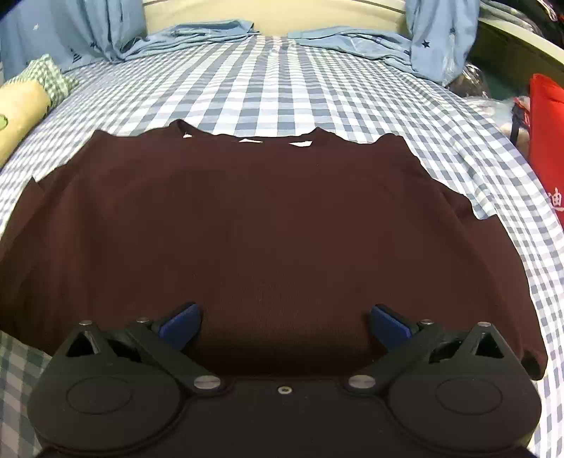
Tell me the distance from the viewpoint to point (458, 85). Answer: about 0.677 m
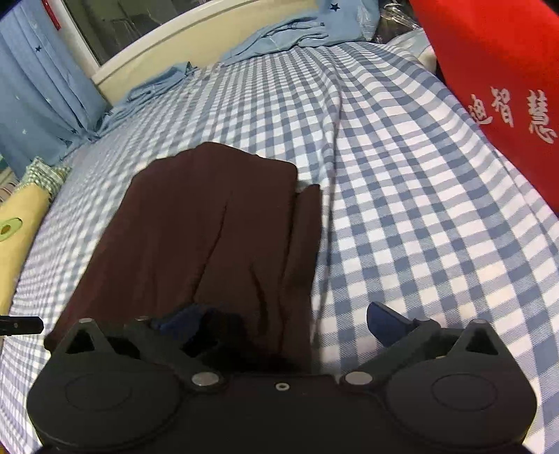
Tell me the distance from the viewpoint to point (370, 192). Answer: about 0.272 m
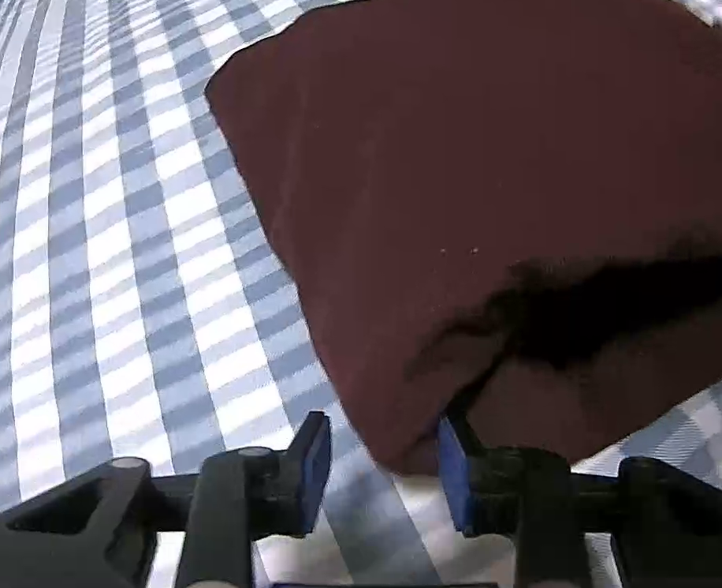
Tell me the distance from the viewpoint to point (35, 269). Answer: about 0.357 m
